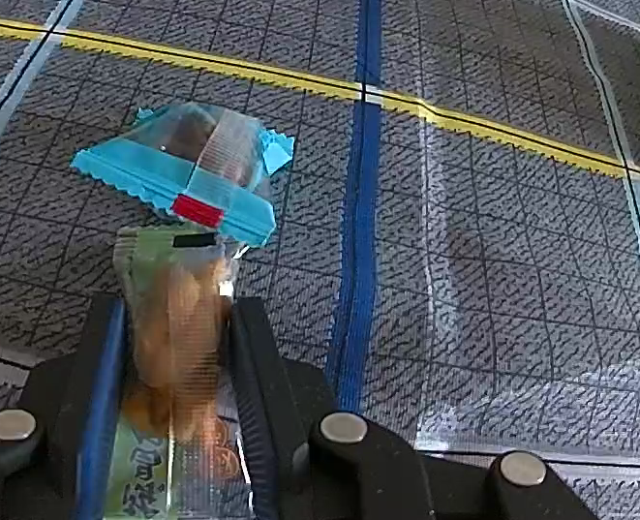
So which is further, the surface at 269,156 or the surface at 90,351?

the surface at 269,156

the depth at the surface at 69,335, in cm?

12.1 centimeters

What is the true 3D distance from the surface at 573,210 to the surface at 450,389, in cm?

7.8 centimeters

